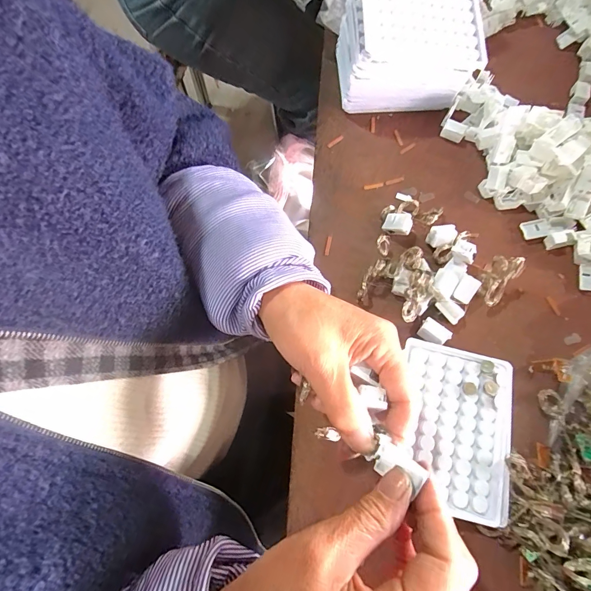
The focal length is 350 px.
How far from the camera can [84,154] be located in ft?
0.619

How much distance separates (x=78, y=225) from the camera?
19.3 centimetres

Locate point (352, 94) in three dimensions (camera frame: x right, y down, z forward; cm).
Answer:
(6.5, -22.6, 38.9)

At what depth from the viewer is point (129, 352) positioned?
25.4cm

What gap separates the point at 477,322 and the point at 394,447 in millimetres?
196

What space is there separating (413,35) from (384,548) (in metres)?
0.453

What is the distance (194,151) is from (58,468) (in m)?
0.256

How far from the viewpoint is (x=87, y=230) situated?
7.74 inches

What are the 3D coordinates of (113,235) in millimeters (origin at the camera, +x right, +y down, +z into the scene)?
(-105, -35, 207)

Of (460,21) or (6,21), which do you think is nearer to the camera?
(6,21)

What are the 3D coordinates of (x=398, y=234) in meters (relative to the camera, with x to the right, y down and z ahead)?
(0.108, -0.064, 0.362)

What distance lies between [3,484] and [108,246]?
13.1cm

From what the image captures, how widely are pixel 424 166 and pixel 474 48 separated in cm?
12.8

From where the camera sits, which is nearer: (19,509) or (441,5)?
(19,509)

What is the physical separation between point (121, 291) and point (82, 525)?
0.133 metres

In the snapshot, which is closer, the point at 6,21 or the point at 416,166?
the point at 6,21

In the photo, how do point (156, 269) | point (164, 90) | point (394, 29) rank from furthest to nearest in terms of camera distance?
point (394, 29)
point (164, 90)
point (156, 269)

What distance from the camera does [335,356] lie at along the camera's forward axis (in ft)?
0.707

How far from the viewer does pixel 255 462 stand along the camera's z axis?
1.734 feet

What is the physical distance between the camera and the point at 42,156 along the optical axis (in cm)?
17.3

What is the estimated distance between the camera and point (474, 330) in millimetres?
341

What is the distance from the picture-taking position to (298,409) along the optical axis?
324mm

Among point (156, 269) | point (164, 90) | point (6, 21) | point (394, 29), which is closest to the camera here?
point (6, 21)
